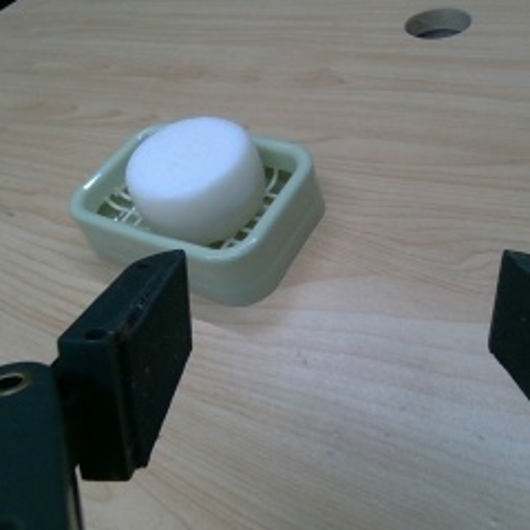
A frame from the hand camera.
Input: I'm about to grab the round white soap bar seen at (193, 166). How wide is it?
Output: Around 6.1 centimetres across.
